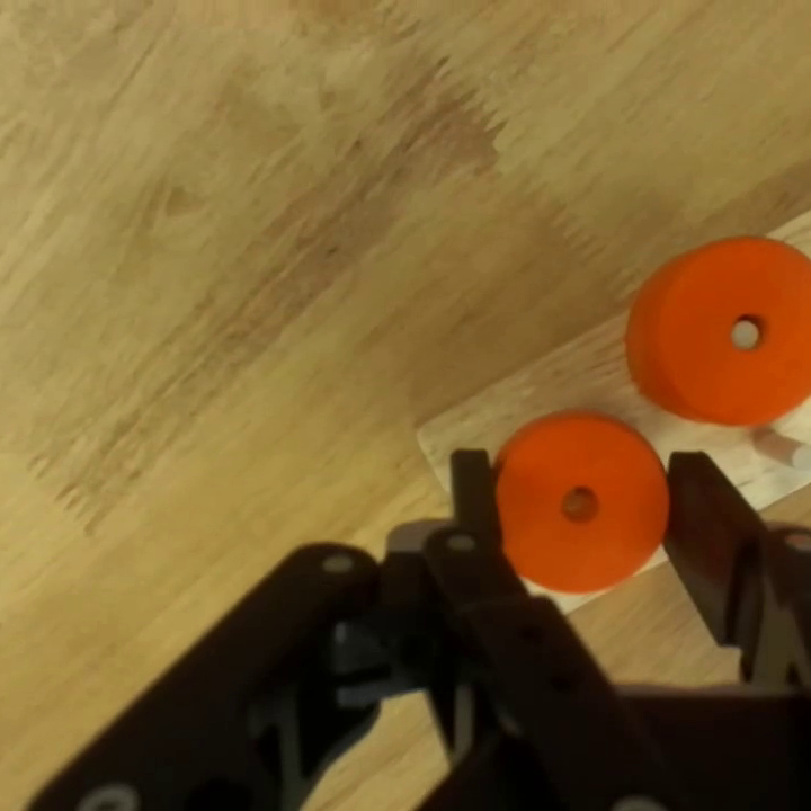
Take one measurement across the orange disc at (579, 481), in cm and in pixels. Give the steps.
Real size ~ 3.5 cm
Edge pixels: (569, 412), (596, 590)
Apparent size = sqrt((596 - 569)**2 + (590 - 412)**2) = 180 px
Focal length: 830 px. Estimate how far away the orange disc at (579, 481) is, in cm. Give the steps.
Depth = focal length * real size / apparent size = 830 * 3.5 / 180 = 16.1 cm
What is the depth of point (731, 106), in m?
0.185
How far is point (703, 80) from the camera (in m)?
0.184
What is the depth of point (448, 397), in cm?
19.3
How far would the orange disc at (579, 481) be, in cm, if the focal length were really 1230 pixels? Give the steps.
Depth = focal length * real size / apparent size = 1230 * 3.5 / 180 = 23.9 cm
